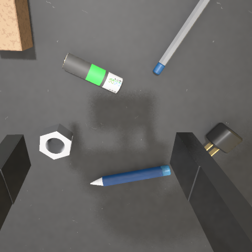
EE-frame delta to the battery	left 0.3 inches, up 0.4 inches, forward 4.7 inches
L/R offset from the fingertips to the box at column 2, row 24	left 3.3 inches
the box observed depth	6.5 inches
